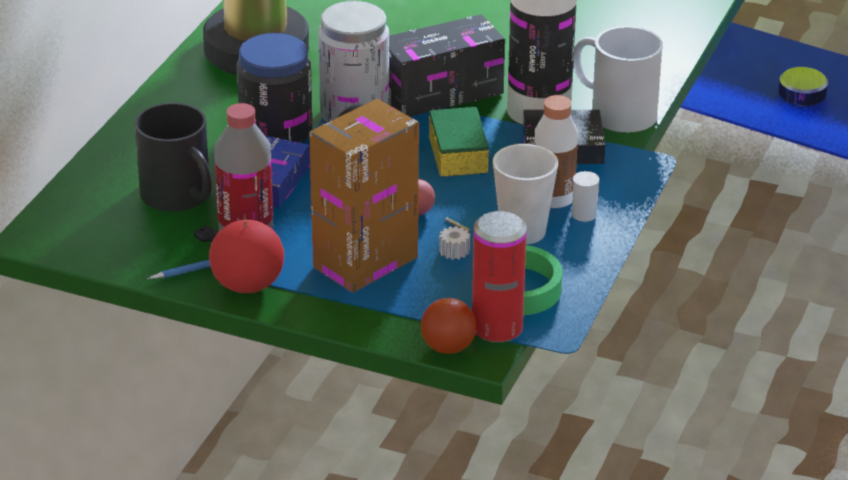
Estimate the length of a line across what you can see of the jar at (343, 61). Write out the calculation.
Real size ≈ 7.9 cm
Edges: (319, 62), (388, 60)
Size in the image = √((388 - 319)² + (62 - 60)²) = 69 px
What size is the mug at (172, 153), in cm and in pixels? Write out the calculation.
Real size ≈ 12.1 cm
Edges: (169, 103), (177, 210)
Size in the image = √((177 - 169)² + (210 - 103)²) = 107 px
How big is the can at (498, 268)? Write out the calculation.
Real size ≈ 14.0 cm
Edges: (496, 342), (501, 211)
Size in the image = √((501 - 496)² + (342 - 211)²) = 131 px
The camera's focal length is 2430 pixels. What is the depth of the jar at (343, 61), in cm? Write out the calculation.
Distance = focal length · real size / size in the image = 2430 · 7.9 / 69 = 278.2 cm
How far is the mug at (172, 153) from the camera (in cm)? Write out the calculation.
Distance = focal length · real size / size in the image = 2430 · 12.1 / 107 = 274.8 cm
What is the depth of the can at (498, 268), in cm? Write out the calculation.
Distance = focal length · real size / size in the image = 2430 · 14.0 / 131 = 259.7 cm
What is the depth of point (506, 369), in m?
2.474
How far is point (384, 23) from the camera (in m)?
2.778
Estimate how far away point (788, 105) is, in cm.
430.3
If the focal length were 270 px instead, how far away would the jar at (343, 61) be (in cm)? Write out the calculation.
Distance = focal length · real size / size in the image = 270 · 7.9 / 69 = 30.9 cm
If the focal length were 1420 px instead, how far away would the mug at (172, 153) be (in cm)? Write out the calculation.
Distance = focal length · real size / size in the image = 1420 · 12.1 / 107 = 160.6 cm
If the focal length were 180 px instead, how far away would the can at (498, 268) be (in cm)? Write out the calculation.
Distance = focal length · real size / size in the image = 180 · 14.0 / 131 = 19.2 cm
